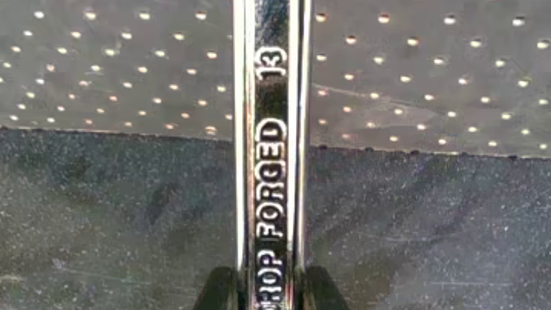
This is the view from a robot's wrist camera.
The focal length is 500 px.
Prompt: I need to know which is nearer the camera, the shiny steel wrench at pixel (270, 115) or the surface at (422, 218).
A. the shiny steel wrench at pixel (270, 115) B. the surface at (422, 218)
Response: A

